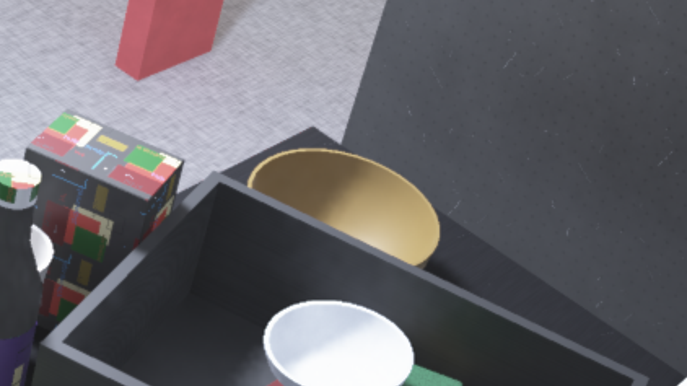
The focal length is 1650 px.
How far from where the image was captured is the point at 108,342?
122.0 centimetres

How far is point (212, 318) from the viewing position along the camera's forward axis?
1.357m

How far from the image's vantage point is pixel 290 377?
1162 millimetres

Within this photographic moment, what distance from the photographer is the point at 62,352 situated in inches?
43.67

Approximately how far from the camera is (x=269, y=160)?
4.711 feet

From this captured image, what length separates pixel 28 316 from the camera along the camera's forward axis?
111.4cm

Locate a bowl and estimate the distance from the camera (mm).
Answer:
(337, 354), 1241 mm

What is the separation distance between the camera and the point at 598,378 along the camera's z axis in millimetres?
1257
